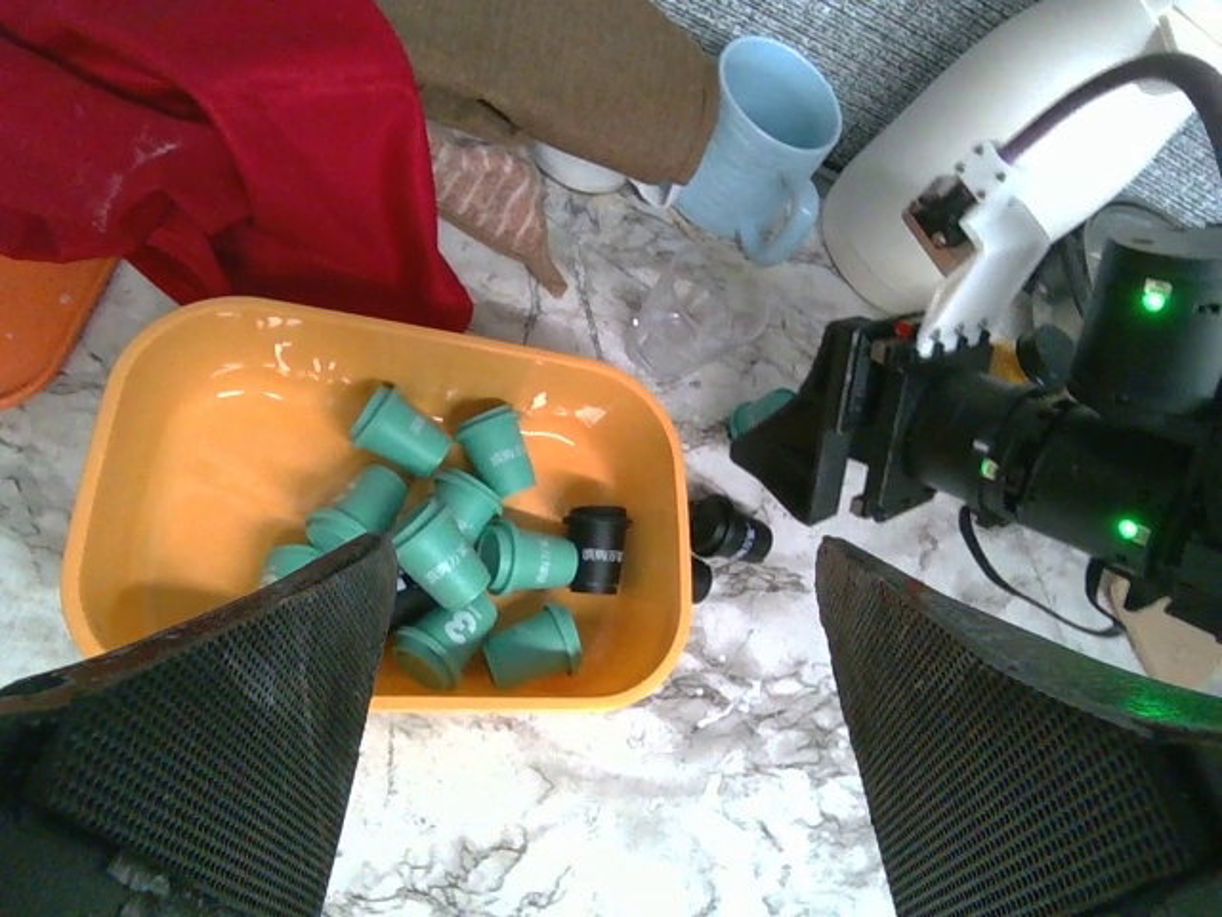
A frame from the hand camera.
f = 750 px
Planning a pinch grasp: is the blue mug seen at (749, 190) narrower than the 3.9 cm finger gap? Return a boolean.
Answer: False
